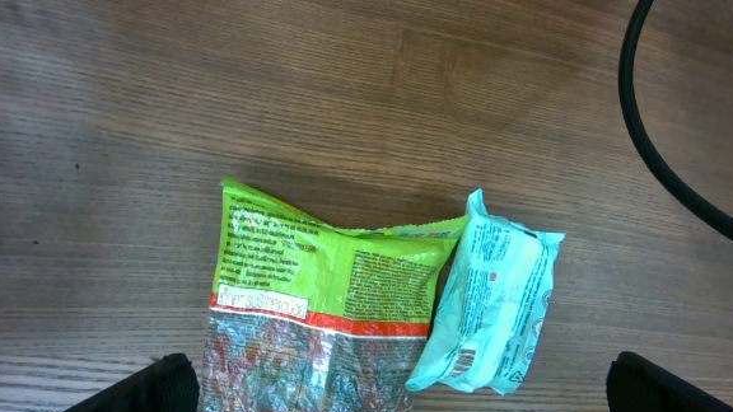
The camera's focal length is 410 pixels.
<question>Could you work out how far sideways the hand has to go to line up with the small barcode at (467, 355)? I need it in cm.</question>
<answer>right by 3.8 cm</answer>
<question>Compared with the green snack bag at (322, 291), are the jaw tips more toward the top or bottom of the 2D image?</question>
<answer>bottom</answer>
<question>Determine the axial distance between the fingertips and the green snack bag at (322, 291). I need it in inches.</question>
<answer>4.7 in</answer>
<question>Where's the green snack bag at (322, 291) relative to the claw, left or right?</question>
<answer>left</answer>
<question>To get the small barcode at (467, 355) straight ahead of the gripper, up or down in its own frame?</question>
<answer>down</answer>
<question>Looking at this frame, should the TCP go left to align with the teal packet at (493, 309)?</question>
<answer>no</answer>
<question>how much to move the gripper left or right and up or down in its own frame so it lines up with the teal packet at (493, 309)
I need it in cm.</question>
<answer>right by 5.4 cm, down by 8.1 cm</answer>
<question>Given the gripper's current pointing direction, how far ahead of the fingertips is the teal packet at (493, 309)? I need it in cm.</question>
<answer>13.3 cm</answer>
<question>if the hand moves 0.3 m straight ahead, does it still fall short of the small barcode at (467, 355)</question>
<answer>no</answer>
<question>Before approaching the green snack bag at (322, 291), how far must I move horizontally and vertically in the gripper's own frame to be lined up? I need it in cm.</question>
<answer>left by 4.5 cm, down by 5.9 cm</answer>
